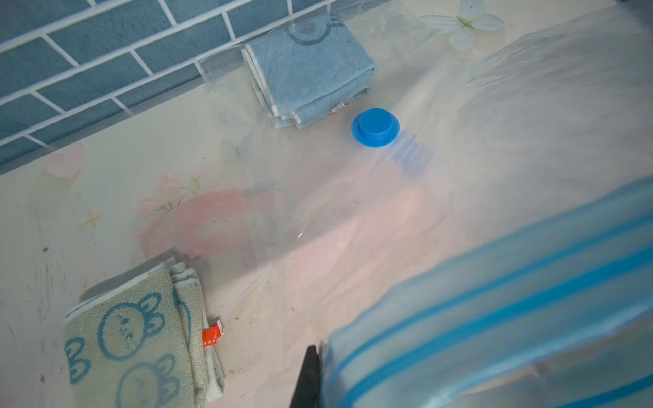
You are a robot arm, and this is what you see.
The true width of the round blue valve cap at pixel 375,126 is 5.8cm.
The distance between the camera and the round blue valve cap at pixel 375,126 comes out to 27.9cm.
